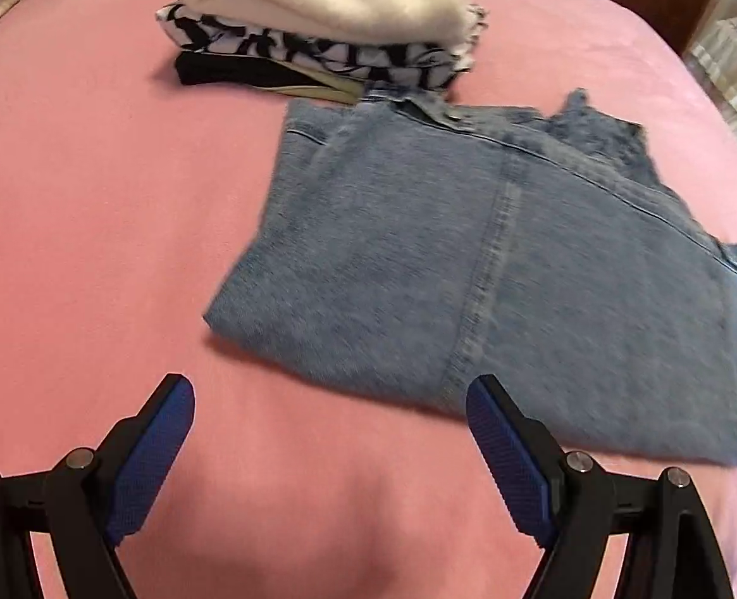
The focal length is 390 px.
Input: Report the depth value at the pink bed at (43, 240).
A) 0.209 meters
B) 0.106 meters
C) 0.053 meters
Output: A) 0.209 meters
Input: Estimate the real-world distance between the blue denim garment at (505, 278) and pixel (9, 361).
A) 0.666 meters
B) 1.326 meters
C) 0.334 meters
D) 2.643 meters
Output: C) 0.334 meters
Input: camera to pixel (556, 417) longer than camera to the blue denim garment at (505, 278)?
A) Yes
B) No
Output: B) No
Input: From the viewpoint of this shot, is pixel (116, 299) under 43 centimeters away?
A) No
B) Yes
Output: B) Yes
